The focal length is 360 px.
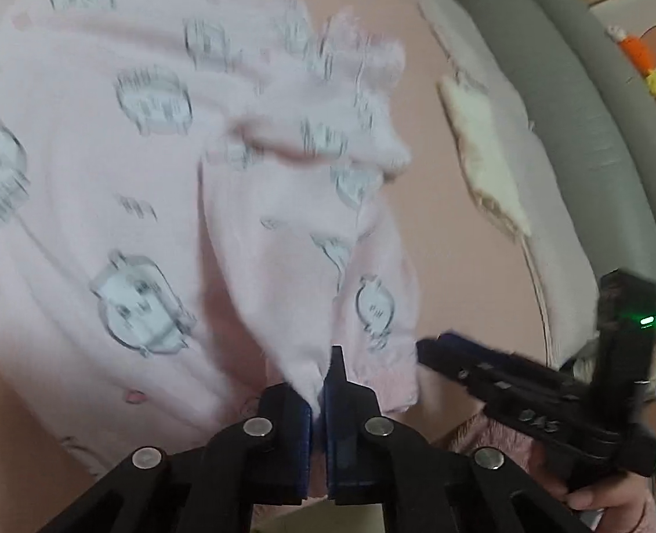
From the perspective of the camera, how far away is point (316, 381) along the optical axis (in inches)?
4.28

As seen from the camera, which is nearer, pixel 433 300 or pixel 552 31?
pixel 433 300

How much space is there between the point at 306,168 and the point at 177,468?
0.167m

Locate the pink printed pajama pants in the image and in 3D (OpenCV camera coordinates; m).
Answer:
(136, 145), at (-0.078, -0.049, 0.124)

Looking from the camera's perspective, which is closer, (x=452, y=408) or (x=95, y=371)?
(x=95, y=371)

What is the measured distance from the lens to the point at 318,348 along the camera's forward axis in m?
0.120

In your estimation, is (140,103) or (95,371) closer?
(95,371)

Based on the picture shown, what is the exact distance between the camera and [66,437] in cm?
7.9

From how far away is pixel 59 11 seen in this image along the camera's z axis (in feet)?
0.330

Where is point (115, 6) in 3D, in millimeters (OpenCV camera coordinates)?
(-111, -137, 125)

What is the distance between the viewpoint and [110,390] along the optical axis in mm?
94

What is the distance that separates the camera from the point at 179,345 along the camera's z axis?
11.6 cm

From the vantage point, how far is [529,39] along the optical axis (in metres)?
0.943

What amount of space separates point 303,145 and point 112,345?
5.83 inches

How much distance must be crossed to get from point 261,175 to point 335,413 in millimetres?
119

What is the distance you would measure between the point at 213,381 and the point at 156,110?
0.385 ft

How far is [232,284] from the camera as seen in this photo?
132mm

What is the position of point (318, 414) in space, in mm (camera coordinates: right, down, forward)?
(-2, 44, 99)
